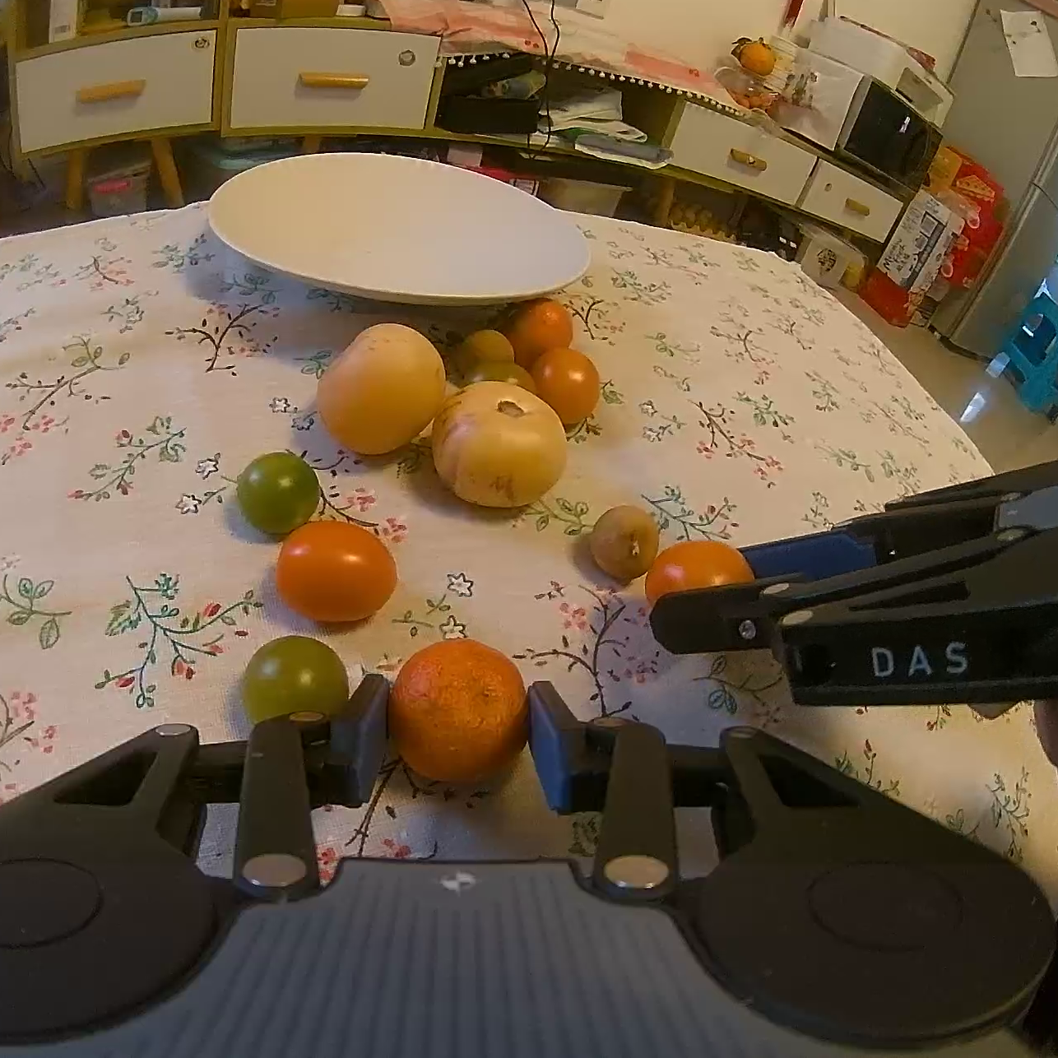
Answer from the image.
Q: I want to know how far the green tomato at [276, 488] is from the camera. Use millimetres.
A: About 193 mm
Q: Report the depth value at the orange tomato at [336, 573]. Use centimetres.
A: About 17.5 cm
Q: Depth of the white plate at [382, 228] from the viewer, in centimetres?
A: About 34.6 cm
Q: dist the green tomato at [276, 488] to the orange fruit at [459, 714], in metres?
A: About 0.099 m
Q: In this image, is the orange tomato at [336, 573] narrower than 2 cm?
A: Nope
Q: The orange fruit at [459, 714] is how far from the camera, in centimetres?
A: About 13.8 cm
